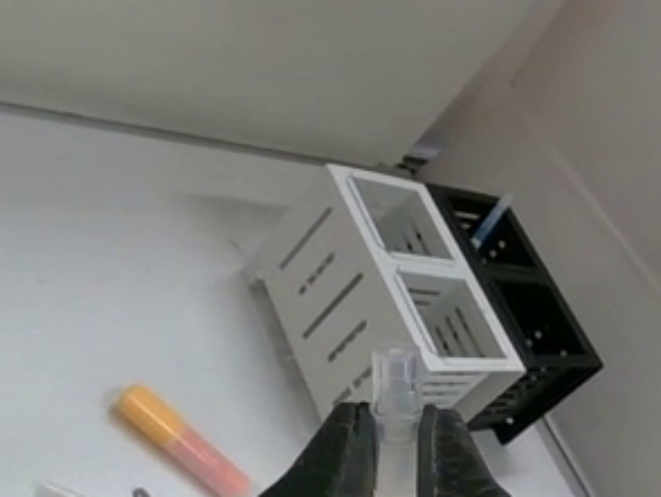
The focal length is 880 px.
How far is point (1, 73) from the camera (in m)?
0.667
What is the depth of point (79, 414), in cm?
54.7
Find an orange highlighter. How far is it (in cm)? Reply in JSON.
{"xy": [145, 410], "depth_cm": 56.0}
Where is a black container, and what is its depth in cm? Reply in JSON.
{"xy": [558, 358], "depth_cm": 70.3}
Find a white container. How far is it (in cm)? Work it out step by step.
Position in the image: (365, 268)
Edges: (293, 348), (462, 258)
Size in pixels = √((462 - 293)² + (348 - 258)²) = 191 px
Real size ≈ 14.8 cm
Distance from the camera = focal length · real size / size in pixels = 880 · 14.8 / 191 = 68.2 cm
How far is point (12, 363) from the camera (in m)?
0.539
